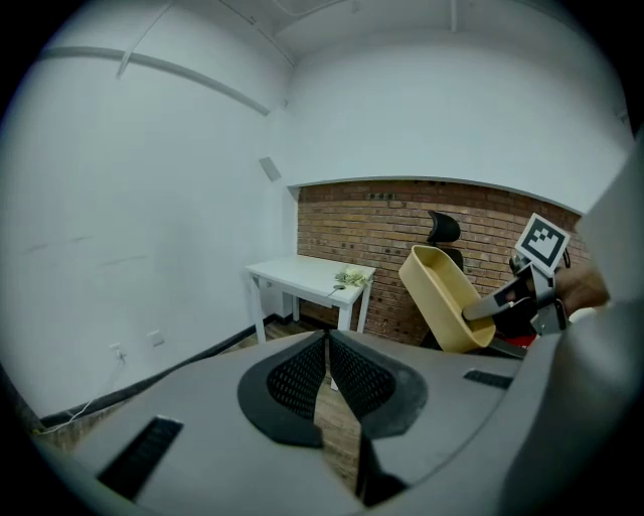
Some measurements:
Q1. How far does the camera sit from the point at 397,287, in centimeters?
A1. Roughly 110.7 cm.

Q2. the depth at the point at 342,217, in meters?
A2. Roughly 1.251 m.

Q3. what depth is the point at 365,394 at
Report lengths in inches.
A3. Roughly 2.5 in.

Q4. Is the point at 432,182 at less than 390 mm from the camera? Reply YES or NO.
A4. NO.

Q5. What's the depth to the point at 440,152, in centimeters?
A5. Roughly 69.0 cm.

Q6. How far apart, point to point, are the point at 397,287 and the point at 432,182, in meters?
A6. Roughly 0.816 m.

